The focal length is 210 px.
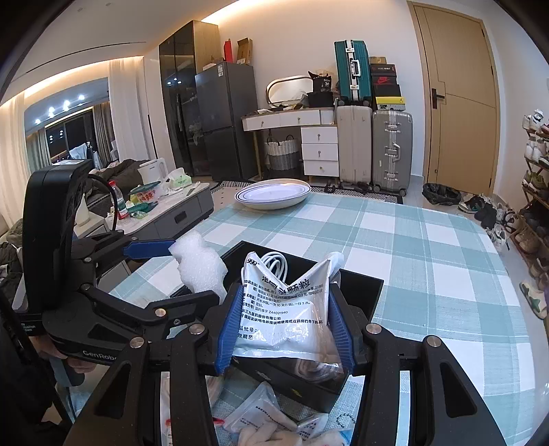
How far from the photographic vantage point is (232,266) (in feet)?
0.82

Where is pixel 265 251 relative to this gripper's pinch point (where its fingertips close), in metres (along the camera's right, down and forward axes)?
(-0.024, -0.021, 0.117)

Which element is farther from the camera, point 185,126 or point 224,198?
point 185,126

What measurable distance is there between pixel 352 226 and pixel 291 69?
2.29 m

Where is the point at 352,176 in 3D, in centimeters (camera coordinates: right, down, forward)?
(61.2, -55.3, 178.4)

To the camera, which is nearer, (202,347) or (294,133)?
(202,347)

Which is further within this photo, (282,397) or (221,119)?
(221,119)

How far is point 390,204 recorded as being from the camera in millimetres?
491

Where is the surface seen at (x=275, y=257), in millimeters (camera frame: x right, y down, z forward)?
(-10, 21, 224)

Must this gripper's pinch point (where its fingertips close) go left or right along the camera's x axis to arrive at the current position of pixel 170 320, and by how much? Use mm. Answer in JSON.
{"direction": "left", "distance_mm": 73}

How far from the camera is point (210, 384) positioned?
159 millimetres

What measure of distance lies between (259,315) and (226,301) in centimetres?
2.3

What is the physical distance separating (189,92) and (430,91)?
2.79 metres

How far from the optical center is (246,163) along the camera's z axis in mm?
2272

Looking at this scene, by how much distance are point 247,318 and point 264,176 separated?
7.716 feet

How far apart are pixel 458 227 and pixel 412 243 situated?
0.558 ft

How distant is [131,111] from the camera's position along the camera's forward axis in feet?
7.54

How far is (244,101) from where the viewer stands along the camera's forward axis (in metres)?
1.99

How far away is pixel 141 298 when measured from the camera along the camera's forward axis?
0.925ft

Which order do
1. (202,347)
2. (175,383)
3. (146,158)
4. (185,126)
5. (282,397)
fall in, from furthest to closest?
(146,158) → (185,126) → (282,397) → (202,347) → (175,383)

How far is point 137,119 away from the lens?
2466 mm

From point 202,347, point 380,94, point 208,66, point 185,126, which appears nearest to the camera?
point 202,347

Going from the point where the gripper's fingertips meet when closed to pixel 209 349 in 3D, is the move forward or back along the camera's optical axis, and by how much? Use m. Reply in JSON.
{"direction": "back", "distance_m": 0.059}

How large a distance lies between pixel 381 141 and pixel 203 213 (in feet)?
4.78

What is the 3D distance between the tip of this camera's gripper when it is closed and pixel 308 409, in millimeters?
123

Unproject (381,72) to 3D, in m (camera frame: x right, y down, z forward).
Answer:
(0.839, -1.435, 1.256)

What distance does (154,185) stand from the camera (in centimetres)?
102.4
